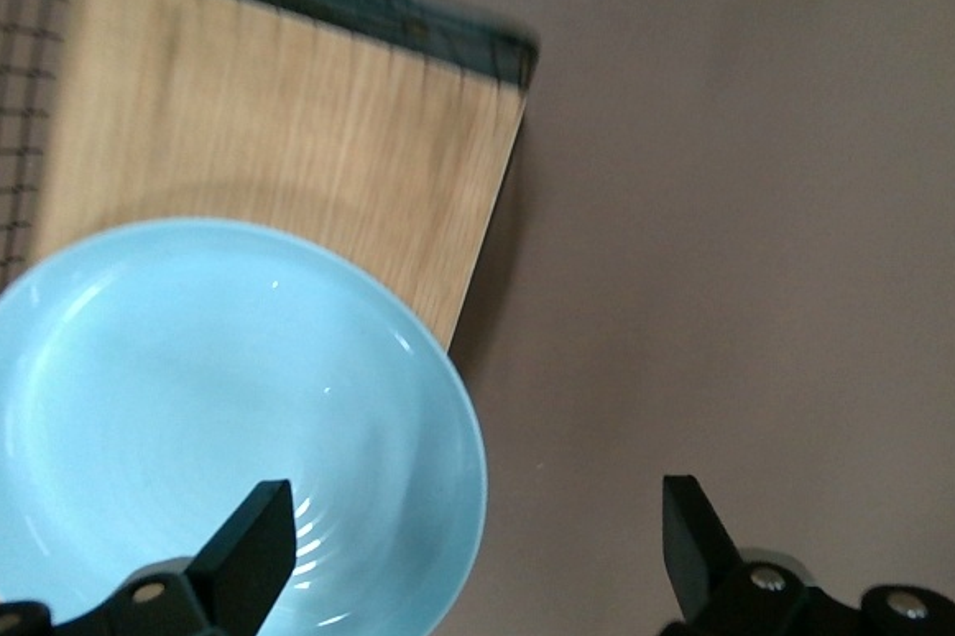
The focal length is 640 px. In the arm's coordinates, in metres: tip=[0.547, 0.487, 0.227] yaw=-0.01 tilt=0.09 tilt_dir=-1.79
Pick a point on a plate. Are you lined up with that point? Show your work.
Plate: at (181, 362)
Spot straight below the gripper: (506, 277)
Gap right in the picture ≈ -0.108 m
Gap up in the picture ≈ 0.012 m (as if seen from straight overhead; perspective puts the point's pixel below the landing spot)
Picture right, in the arm's axes = (cos(yaw), sin(yaw)) = (cos(-0.01), sin(-0.01)) = (1.000, -0.010)
Picture up, in the arm's axes = (-sin(yaw), cos(yaw)) = (0.010, 1.000)
Move = gap right × picture right + gap up × picture up = -0.108 × (1.000, -0.010) + 0.012 × (0.010, 1.000) = (-0.108, 0.013) m
Target = tip + move = (0.547, 0.487) + (-0.108, 0.013) = (0.439, 0.500) m
Length of the move = √((-0.108)² + 0.013²) = 0.109 m
Lined up (within 0.02 m)? 0.109 ≥ 0.02, so no
